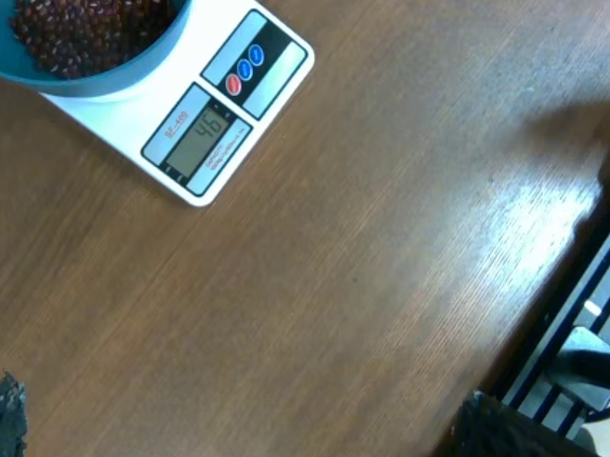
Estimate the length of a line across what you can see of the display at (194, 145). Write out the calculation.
Actual span ~ 5.1 cm
Opposite edges: (177, 169), (219, 114)
Apparent span = sqrt((219 - 177)**2 + (169 - 114)**2) = 69 px
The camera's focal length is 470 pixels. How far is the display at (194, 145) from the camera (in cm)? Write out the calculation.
Depth = focal length * actual span / apparent span = 470 * 5.1 / 69 = 34.7 cm
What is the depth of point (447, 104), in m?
0.373
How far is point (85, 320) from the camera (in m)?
0.348
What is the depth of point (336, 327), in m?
0.356
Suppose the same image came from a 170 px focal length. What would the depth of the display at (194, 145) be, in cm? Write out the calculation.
Depth = focal length * actual span / apparent span = 170 * 5.1 / 69 = 12.6 cm
